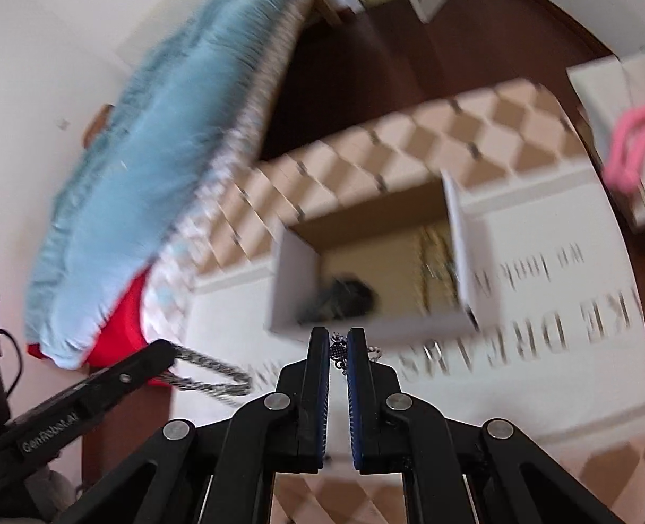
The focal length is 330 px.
From where this photo was taken, how far away is point (342, 40)? Reply in plain English.
Answer: The depth at point (342, 40) is 1592 mm.
From where this photo was taken, how far away is point (582, 63)? Reply in plain English.
Answer: The depth at point (582, 63) is 713 mm.
From where this photo was taken, how far away is point (395, 54)? Reply in plain English.
Answer: The depth at point (395, 54) is 1255 mm.
From where this photo was taken, how far away is point (197, 123)? Reply in plain English.
Answer: The depth at point (197, 123) is 574 mm.
From where this photo was taken, how far away is point (470, 58)? Reply in plain English.
Answer: The depth at point (470, 58) is 1004 mm.
From where this photo was taken, how far away is point (336, 510)? Reply in plain English.
Answer: The depth at point (336, 510) is 245 mm.
Depth to point (105, 132), please. Reply in plain English.
Answer: In this image, the depth of point (105, 132) is roughly 1346 mm.
